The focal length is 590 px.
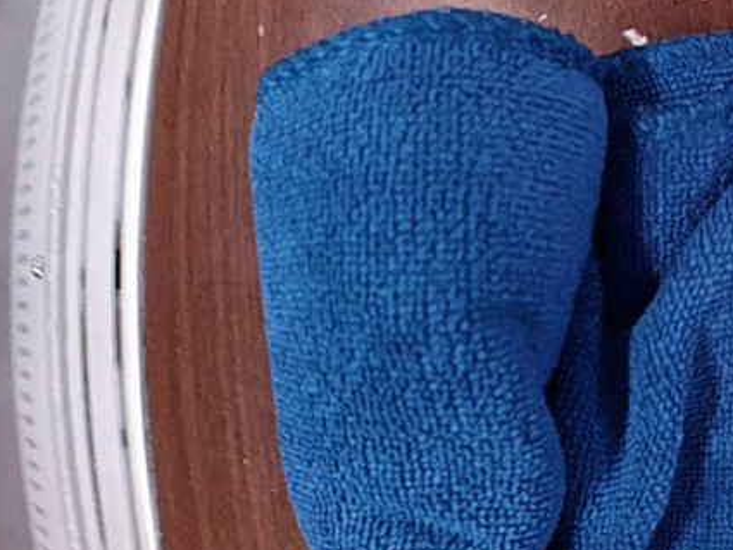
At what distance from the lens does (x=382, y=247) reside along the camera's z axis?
0.07 meters

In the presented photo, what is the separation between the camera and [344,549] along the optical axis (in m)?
0.07

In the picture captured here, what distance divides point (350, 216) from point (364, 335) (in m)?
0.01

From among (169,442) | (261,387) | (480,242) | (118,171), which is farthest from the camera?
(118,171)

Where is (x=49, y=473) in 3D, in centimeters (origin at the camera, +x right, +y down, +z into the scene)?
(-14.9, 8.9, 23.3)

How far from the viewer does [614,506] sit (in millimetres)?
79

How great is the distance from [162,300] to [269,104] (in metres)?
0.11

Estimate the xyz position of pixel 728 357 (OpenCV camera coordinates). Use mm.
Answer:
(52, 12, 72)

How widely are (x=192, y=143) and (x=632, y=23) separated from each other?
12.7 centimetres

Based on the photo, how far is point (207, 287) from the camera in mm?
162

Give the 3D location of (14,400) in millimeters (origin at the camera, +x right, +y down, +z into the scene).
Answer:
(-183, 62, 261)

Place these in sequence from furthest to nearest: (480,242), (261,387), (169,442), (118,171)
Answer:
1. (118,171)
2. (169,442)
3. (261,387)
4. (480,242)

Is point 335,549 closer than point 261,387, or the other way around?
point 335,549

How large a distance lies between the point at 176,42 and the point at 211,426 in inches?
4.89

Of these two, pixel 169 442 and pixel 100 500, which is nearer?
pixel 169 442

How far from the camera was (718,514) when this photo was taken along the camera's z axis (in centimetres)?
7.2

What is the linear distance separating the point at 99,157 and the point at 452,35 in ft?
0.59

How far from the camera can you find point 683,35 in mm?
86

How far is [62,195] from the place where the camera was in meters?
0.22

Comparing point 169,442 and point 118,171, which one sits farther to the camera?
point 118,171

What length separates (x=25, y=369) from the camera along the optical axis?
24.8 cm

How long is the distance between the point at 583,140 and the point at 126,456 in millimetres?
185

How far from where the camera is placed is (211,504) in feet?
0.53
